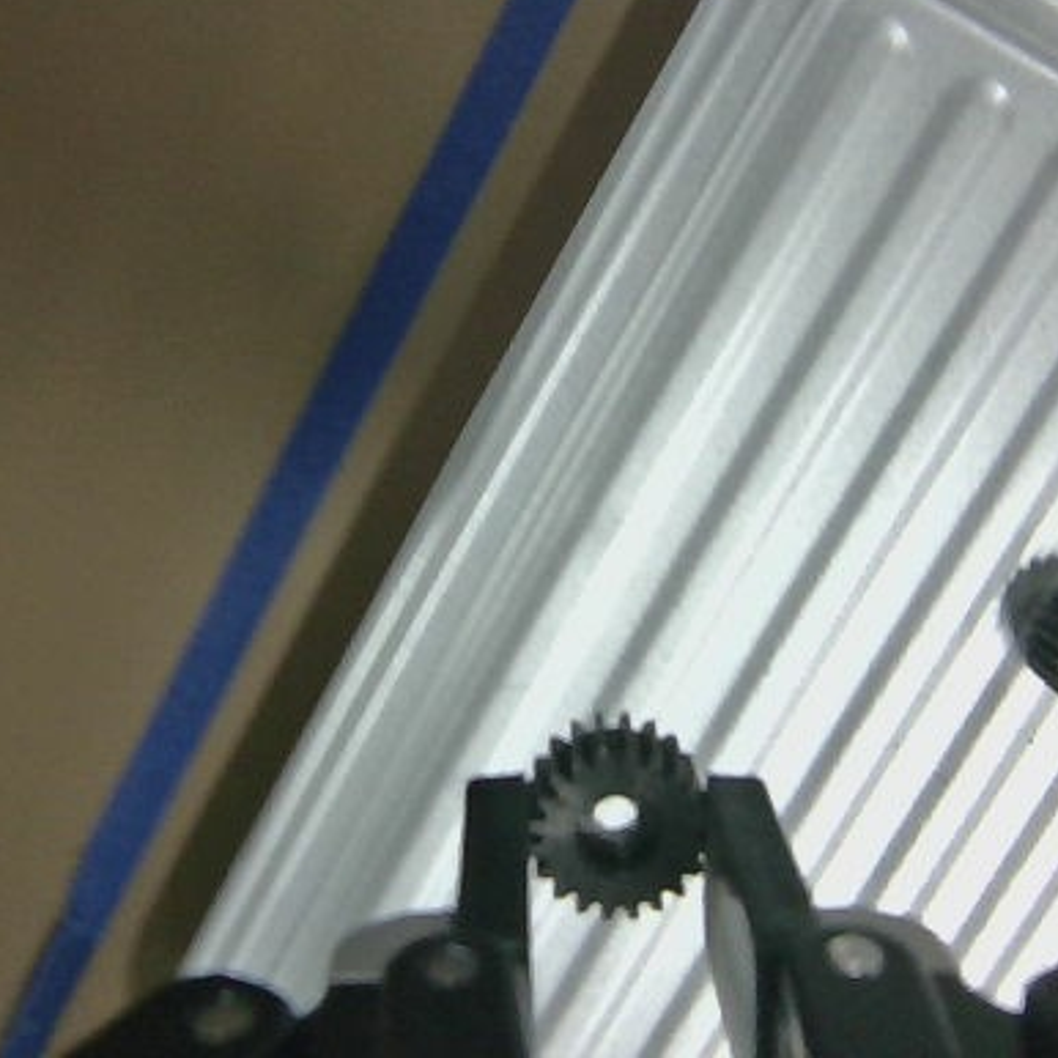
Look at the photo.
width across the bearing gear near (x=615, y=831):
20 mm
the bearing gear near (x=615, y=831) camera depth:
149 mm
